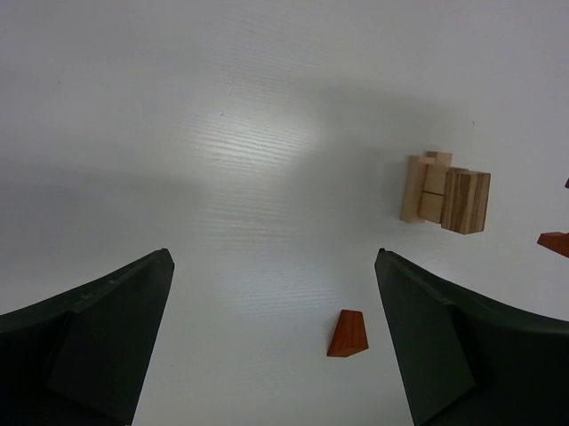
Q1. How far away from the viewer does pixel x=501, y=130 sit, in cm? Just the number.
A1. 44

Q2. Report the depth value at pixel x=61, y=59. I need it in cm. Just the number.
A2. 24

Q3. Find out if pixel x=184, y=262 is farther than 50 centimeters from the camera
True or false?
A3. False.

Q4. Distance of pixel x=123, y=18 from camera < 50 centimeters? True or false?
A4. True.

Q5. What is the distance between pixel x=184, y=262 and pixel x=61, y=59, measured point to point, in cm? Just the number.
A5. 18

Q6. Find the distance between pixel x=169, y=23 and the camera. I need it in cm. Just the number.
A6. 26

